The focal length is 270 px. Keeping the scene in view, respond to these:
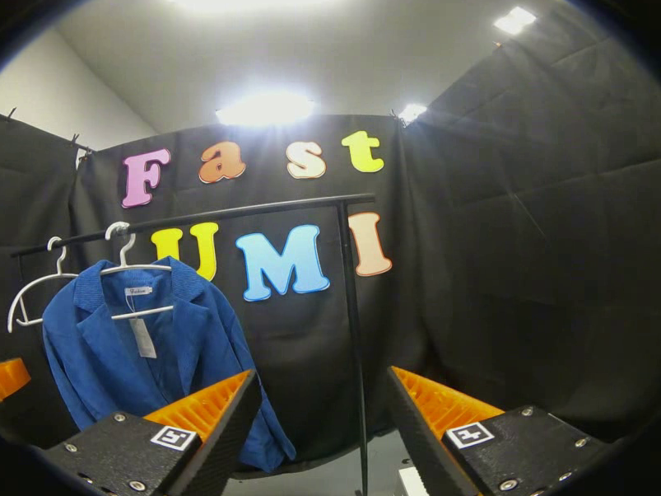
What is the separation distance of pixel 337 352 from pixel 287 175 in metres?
0.90

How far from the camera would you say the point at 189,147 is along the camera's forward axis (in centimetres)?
107.4

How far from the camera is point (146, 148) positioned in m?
1.02

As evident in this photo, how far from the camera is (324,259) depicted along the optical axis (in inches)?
42.91

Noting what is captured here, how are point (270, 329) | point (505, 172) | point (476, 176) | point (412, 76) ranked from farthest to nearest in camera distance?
point (412, 76) > point (270, 329) > point (476, 176) > point (505, 172)

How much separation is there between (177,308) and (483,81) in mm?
1151

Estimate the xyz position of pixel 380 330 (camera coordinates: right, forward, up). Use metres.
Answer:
(0.222, 1.091, -0.411)

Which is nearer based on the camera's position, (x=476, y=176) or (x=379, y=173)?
(x=476, y=176)

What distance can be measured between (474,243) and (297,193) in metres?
0.76

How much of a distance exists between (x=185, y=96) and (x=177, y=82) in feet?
0.85

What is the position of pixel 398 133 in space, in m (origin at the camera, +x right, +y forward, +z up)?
(0.380, 1.297, 0.720)

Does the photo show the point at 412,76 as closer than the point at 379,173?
No

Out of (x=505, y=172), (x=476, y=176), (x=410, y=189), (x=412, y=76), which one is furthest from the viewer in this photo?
(x=412, y=76)

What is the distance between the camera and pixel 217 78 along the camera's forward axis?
6.074 feet

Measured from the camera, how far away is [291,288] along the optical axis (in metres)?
1.04

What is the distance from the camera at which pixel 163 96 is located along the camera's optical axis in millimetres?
1823

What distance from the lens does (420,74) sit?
6.946 ft

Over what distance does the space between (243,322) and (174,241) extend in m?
0.49

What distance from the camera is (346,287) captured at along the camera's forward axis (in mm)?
432

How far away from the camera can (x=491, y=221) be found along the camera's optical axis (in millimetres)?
759

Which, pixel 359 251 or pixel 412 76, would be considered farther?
pixel 412 76

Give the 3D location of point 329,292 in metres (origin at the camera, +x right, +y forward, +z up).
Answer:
(-0.003, 1.067, -0.209)

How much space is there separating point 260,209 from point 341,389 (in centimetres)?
97.7
